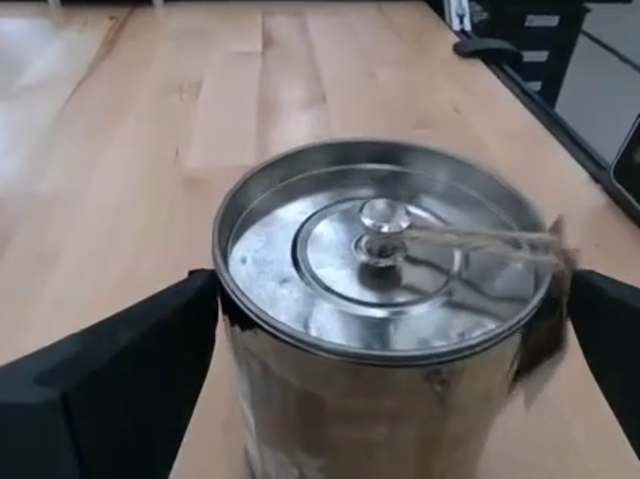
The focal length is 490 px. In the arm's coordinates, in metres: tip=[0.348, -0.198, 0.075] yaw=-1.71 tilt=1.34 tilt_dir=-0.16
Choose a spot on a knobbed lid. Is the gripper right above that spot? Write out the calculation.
Knobbed lid: at (382, 225)
Where the gripper would land: (401, 296)
Offset right in the image ≈ -0.006 m
Offset up in the image ≈ 0.003 m
Image right, in the arm's axes = (cos(yaw), sin(yaw)) = (cos(-1.71), sin(-1.71)) = (-0.139, -0.990)
Image up, in the arm's axes = (-sin(yaw), cos(yaw)) = (0.990, -0.139)
Move = offset right · image right + offset up · image up = -0.006 · (-0.139, -0.990) + 0.003 · (0.990, -0.139) = (0.004, 0.006) m
Target = tip + move = (0.348, -0.198) + (0.004, 0.006) = (0.352, -0.192) m
Length of the move = √(0.004² + 0.006²) = 0.007 m
Lined up (within 0.02 m)? 0.007 < 0.02, so yes
